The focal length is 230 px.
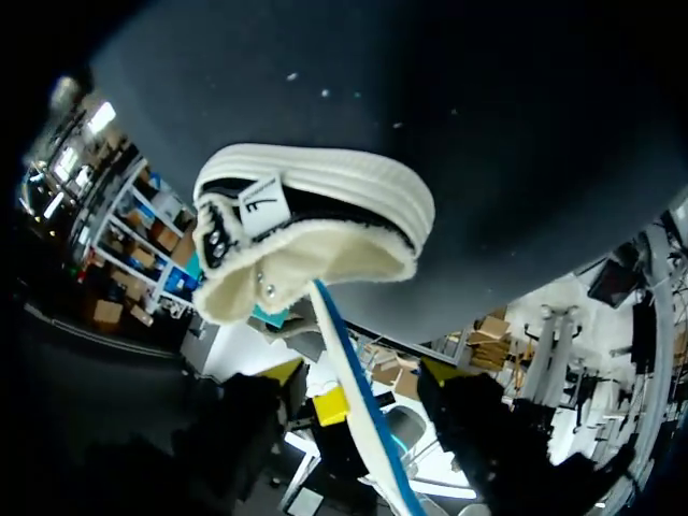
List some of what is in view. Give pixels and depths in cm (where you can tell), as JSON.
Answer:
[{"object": "shoe", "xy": [313, 230], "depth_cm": 11.8}, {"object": "insole", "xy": [355, 376]}]

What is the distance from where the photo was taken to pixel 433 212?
5.34 inches

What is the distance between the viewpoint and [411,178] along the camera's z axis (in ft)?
0.39

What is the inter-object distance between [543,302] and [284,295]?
6.539ft

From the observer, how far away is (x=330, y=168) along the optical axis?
4.78 inches

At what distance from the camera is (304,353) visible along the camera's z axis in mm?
3332

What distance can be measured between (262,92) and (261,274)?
0.15 meters

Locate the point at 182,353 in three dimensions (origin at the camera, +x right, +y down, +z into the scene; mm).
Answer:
(-3564, 1580, 3323)

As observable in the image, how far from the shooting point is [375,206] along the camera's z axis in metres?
0.11

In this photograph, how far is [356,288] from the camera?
40.0 centimetres

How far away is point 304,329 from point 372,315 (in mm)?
2030

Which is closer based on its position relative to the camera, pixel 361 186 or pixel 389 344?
pixel 361 186

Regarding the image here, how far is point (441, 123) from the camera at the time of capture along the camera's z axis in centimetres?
8.2

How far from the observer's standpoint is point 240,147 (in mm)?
152

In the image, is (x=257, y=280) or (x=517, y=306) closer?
(x=257, y=280)

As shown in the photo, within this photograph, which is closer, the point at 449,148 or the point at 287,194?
the point at 449,148

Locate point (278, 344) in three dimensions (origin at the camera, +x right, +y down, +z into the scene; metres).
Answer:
(-1.413, 1.238, 3.710)

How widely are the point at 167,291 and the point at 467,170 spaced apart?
3595mm
